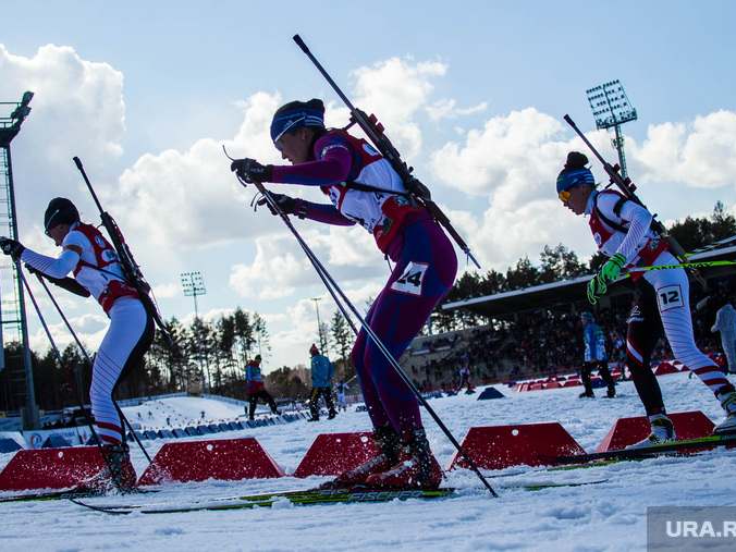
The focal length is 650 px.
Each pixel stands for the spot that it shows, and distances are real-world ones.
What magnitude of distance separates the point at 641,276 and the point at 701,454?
1183mm

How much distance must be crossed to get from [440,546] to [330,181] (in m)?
1.79

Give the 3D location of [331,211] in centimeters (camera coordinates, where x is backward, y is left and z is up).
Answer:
(-402, 22, 40)

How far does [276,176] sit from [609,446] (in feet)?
9.17

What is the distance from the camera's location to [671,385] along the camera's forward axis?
12027 mm

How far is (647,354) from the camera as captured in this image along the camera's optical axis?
4350mm

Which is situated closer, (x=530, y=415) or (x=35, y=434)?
(x=530, y=415)

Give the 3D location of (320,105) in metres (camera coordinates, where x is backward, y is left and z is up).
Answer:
(-3.66, 0.27, 0.96)

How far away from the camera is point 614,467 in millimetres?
3431

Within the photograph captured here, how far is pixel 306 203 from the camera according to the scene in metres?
3.99

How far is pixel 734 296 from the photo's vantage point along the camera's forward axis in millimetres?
35202

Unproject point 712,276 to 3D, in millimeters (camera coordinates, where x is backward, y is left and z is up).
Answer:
(-38836, -20366, 3)

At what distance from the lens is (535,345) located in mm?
39340

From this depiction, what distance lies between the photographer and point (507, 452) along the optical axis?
4269 mm

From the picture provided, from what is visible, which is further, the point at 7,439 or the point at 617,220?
the point at 7,439

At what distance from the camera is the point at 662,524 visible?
1.93 m

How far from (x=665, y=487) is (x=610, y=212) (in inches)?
85.7

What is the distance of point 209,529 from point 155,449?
6439mm

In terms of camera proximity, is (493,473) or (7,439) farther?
(7,439)

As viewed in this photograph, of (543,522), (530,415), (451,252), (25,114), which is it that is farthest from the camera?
(25,114)

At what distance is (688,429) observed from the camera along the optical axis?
14.3 ft

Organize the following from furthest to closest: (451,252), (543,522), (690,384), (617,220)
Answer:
(690,384), (617,220), (451,252), (543,522)

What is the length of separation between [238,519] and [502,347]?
1638 inches
